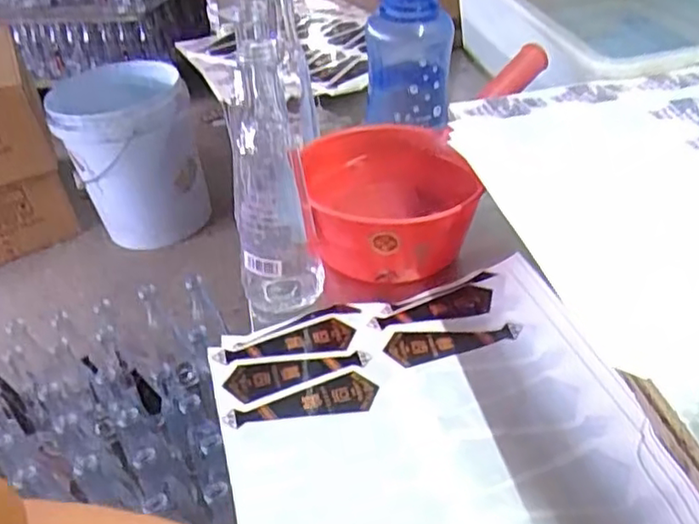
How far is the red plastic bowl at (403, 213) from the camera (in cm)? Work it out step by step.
Edges: (304, 189), (485, 189)
Physical span ≈ 16.5 cm
Apparent span = 485 − 304 = 181 px
Focal length ≈ 650 px
Distance = focal length × physical span ÷ apparent span = 650 × 16.5 ÷ 181 = 59.3 cm
